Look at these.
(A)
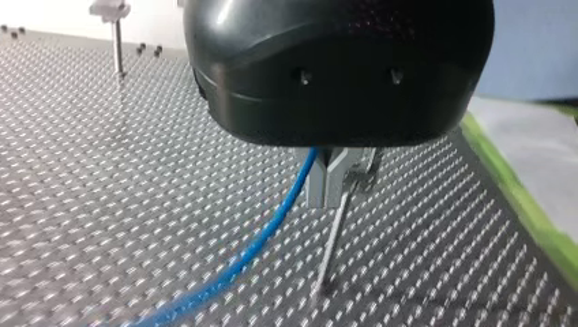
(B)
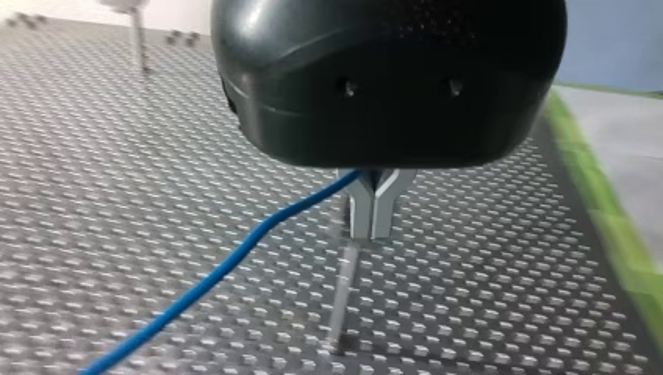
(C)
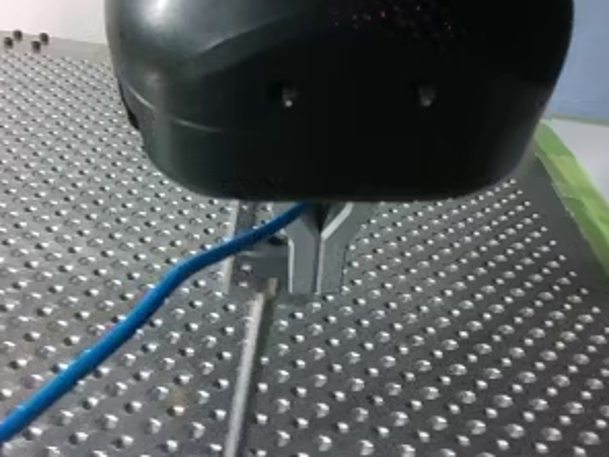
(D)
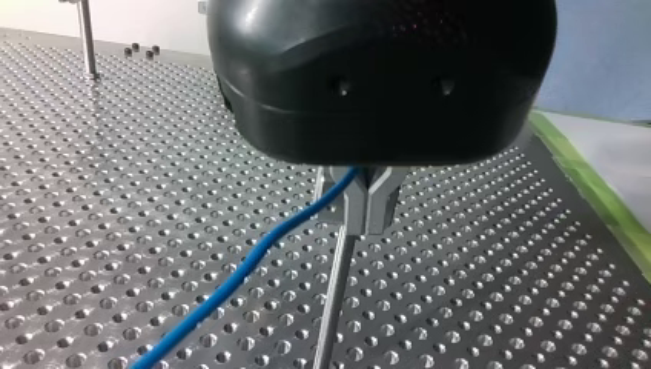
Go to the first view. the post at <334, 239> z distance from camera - 325 mm
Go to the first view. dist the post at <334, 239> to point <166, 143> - 281 mm
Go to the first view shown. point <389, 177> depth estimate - 522 mm
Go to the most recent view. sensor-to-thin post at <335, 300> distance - 206 mm
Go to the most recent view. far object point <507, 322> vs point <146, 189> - point <146, 189>
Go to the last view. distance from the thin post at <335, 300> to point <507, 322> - 152 mm
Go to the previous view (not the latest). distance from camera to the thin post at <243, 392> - 240 mm
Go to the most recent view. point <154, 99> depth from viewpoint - 531 mm
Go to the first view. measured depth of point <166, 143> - 512 mm
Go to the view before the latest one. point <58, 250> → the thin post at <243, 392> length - 199 mm
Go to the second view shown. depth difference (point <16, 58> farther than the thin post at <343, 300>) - 329 mm
